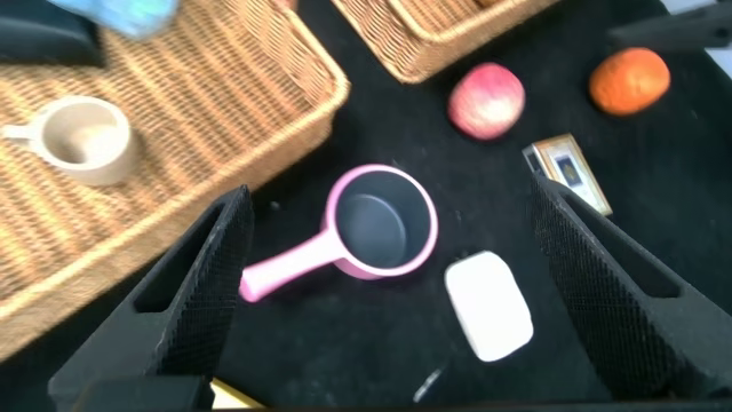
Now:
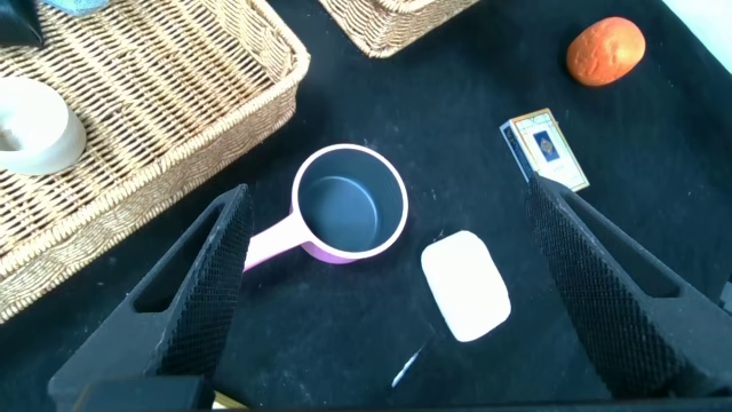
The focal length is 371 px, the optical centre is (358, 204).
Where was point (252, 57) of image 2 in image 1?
[292, 81]
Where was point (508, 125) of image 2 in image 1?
[531, 150]
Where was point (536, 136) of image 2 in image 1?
[559, 162]
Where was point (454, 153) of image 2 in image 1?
[479, 177]
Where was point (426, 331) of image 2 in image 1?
[448, 349]
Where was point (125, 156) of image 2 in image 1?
[175, 171]
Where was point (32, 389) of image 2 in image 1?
hidden
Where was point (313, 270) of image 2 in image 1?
[343, 285]
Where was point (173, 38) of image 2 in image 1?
[221, 62]
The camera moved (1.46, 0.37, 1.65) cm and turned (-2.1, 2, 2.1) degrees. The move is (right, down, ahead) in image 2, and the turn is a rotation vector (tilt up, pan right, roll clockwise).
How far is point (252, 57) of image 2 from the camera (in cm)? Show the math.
In image 1: (292, 81)
Lens distortion: small
With the camera's turn undone = (292, 81) rotated by (2.1, -2, -2.1) degrees = (273, 68)
Disparity in x = 273 - 252 = 21 px
Pixels from centre = 273 - 358 = -85 px
Depth = (focal length · move right - pixels from centre · move ahead) / disparity = (371 · 1.46 - (-85) · 1.65) / 21 = (541.66 - (-140.25)) / 21 = 681.91 / 21 = 32.5 cm
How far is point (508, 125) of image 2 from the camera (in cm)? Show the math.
In image 1: (531, 150)
Lens distortion: small
With the camera's turn undone = (531, 150) rotated by (2.1, -2, -2.1) degrees = (514, 131)
Disparity in x = 514 - 508 = 6 px, too small to triangulate
Depth ≈ 38.9 cm
